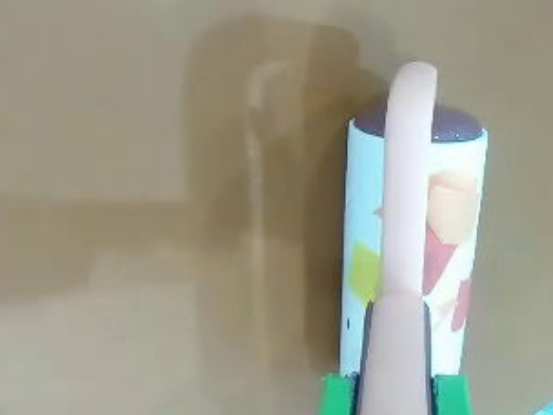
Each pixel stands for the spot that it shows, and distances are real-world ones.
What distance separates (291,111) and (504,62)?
10.3 centimetres

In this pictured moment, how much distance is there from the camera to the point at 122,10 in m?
0.16

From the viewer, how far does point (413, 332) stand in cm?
14.3

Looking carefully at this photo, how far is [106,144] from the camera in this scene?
167 millimetres

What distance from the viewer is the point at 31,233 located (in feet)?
0.53

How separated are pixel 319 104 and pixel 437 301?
0.07 meters

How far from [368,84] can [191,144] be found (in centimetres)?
6.4

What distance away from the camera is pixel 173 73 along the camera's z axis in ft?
0.56

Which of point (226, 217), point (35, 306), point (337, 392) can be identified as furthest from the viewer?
point (226, 217)

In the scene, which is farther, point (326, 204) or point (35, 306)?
point (326, 204)

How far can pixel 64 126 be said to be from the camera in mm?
158

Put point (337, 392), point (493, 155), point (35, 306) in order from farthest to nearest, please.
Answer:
point (493, 155) > point (35, 306) > point (337, 392)

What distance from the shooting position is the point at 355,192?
0.636ft

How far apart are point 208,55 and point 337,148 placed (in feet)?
0.19

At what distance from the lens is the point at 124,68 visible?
0.16 m

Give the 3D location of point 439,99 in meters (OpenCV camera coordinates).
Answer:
(0.058, -0.040, 0.233)

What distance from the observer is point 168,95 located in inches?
6.79

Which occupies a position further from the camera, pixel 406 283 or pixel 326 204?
pixel 326 204

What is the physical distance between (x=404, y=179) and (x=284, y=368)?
4.13 inches

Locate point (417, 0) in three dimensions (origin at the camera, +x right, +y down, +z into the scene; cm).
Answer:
(4.6, -7.0, 21.1)

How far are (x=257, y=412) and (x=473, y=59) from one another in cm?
15.2

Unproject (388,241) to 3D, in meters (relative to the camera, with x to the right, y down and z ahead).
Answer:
(0.026, 0.008, 0.152)

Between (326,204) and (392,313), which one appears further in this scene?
(326,204)
